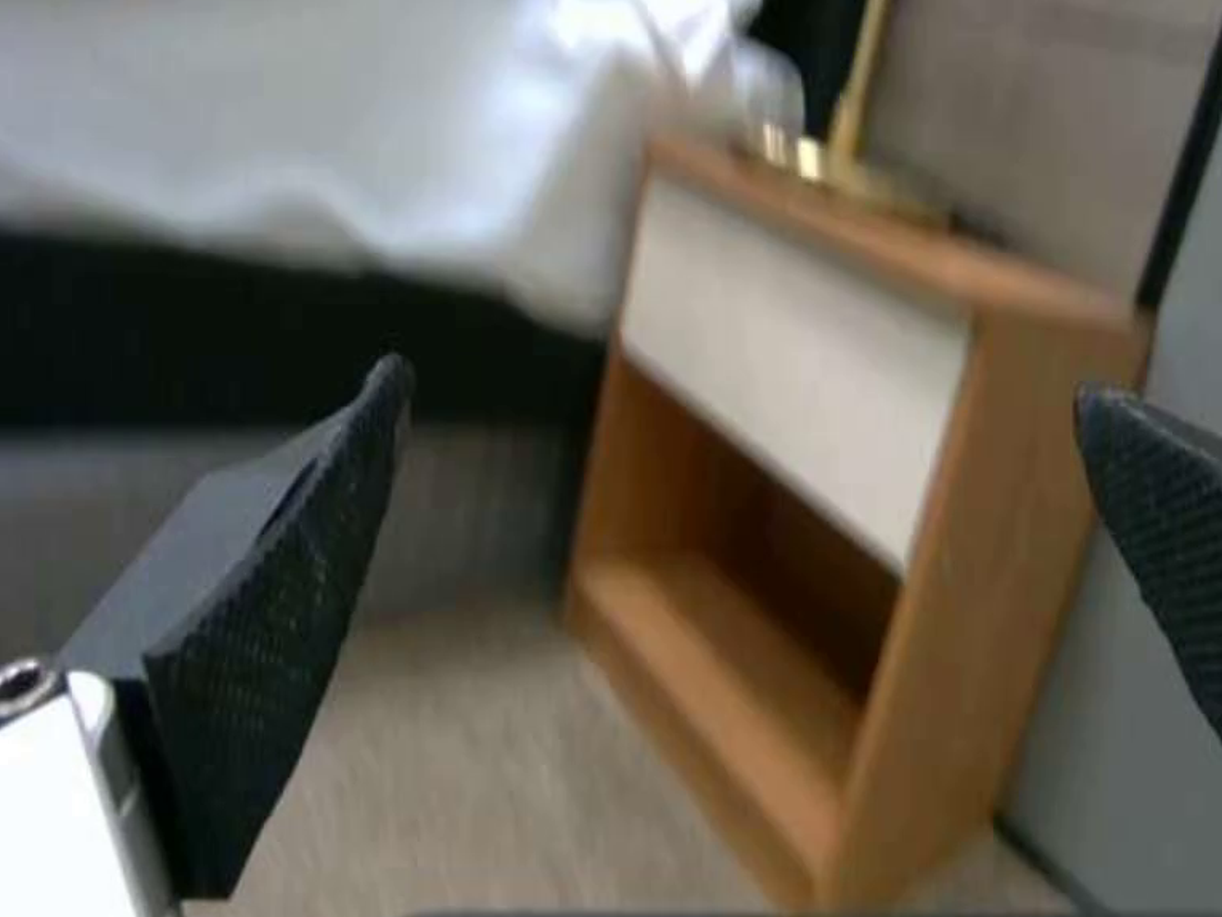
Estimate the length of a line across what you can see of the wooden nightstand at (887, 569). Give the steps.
Physical size ~ 46.5 cm
Edge pixels: (587, 476), (1056, 622)
Size in pixels = sqrt((1056 - 587)**2 + (622 - 476)**2) = 491 px
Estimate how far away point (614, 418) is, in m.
0.811
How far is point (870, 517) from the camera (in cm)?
54.5
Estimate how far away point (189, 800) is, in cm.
7.6
